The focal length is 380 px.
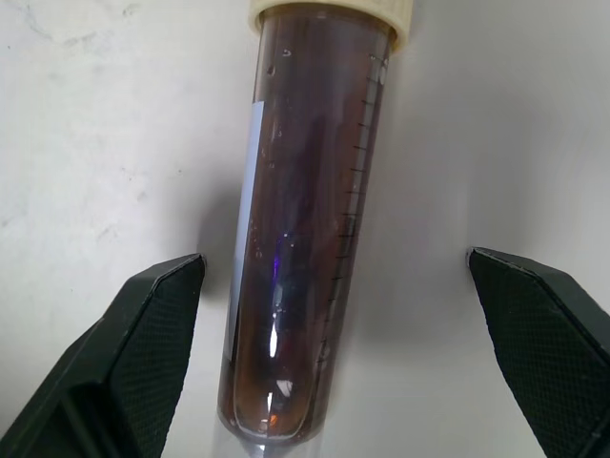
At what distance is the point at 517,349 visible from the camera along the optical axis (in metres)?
0.078

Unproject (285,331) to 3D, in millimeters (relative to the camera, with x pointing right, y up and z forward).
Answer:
(-3, -23, 84)

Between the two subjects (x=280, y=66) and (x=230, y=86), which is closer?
(x=280, y=66)

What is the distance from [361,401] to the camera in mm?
103

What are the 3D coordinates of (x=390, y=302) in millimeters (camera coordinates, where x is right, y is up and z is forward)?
(24, -21, 101)

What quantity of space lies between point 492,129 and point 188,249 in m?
0.086

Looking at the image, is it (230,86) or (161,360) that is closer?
(161,360)

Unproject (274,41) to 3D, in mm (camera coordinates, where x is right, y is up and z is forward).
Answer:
(-5, 37, 75)

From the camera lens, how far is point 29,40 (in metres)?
0.094

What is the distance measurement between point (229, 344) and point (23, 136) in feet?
0.251

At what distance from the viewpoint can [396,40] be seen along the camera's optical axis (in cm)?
8.1

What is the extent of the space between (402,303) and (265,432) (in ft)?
0.155

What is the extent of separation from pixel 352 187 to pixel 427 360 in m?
0.055

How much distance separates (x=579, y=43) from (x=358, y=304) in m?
0.087

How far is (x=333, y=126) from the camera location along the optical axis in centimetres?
7.5

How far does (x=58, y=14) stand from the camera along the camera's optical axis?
94 mm

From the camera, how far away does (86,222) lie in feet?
0.333

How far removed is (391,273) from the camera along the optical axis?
101 millimetres

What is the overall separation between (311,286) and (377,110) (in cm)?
4.1

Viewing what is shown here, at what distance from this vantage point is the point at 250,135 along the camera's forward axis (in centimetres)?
8.2

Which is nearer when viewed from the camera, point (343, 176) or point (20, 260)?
point (343, 176)
